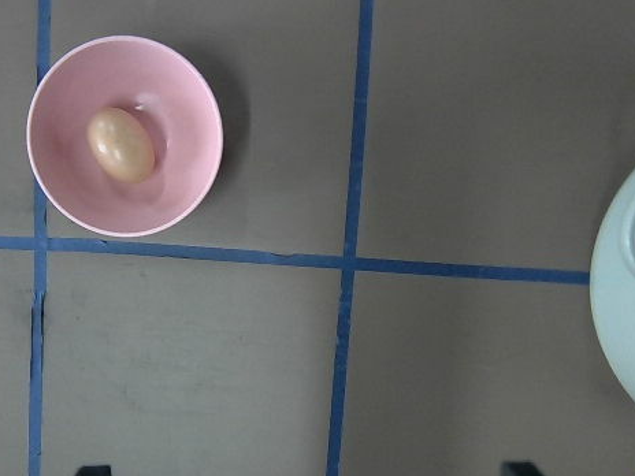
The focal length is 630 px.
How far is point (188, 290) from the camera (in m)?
0.494
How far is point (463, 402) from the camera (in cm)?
48.7
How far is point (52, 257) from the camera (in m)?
0.499
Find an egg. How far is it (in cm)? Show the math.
Location: (119, 142)
Edges: (102, 109), (138, 181)
Apparent size = √((138 − 102)² + (181 − 109)²) = 80 px
Real size ≈ 5.9 cm
Depth = focal length × real size ÷ apparent size = 630 × 5.9 ÷ 80 = 46.5 cm
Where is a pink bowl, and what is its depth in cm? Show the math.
Location: (134, 74)
Edges: (54, 66), (195, 207)
Apparent size = √((195 − 54)² + (207 − 66)²) = 199 px
Real size ≈ 13.4 cm
Depth = focal length × real size ÷ apparent size = 630 × 13.4 ÷ 199 = 42.4 cm
